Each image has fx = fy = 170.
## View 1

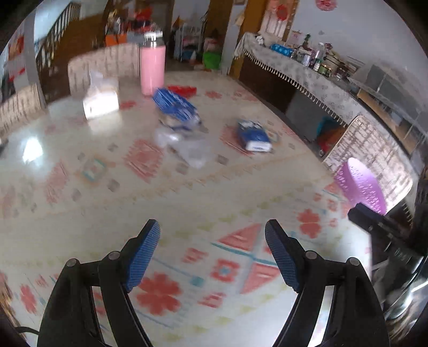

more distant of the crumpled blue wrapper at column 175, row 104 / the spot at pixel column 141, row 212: The crumpled blue wrapper at column 175, row 104
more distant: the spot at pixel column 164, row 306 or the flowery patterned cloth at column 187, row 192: The flowery patterned cloth at column 187, row 192
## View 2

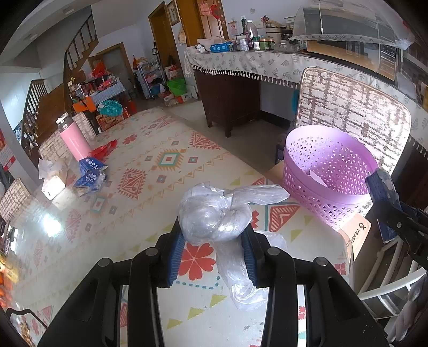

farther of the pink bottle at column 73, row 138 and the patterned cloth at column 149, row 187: The pink bottle
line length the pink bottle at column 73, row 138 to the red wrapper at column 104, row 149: 116 mm
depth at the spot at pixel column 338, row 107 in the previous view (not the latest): 731 mm
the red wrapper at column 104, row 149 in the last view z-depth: 420 mm
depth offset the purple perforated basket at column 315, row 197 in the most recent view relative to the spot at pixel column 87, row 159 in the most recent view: -152 mm
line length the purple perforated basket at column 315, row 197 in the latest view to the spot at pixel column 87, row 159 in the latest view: 541 mm
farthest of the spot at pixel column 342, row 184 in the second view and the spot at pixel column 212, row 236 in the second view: The spot at pixel column 342, row 184 in the second view
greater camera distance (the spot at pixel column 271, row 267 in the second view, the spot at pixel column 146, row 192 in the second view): The spot at pixel column 146, row 192 in the second view
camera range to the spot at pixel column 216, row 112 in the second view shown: 1599 mm
